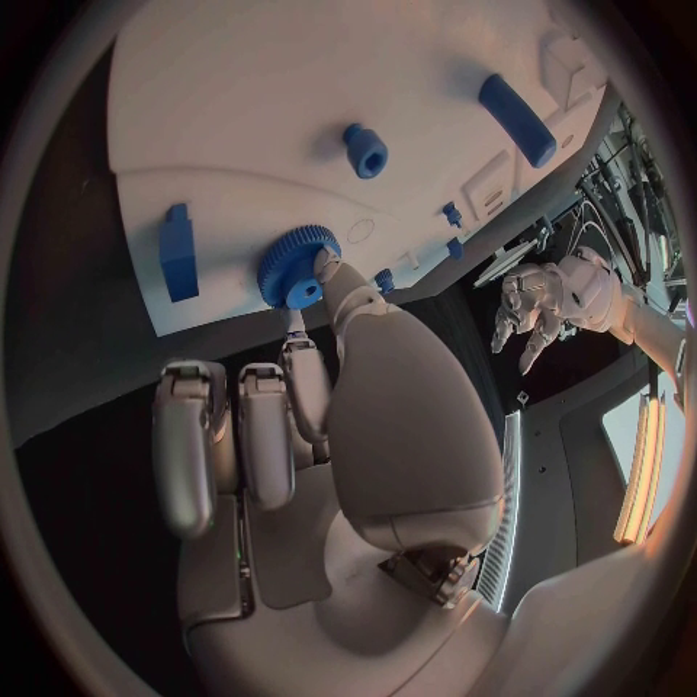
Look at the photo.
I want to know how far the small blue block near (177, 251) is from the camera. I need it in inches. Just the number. 1.9
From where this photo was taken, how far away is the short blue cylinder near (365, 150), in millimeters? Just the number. 51
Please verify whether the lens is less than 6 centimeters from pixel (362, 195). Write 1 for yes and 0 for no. 0
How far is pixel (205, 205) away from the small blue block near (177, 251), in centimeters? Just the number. 2.5
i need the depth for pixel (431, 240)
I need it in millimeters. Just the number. 209
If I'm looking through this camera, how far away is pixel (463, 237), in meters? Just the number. 0.250
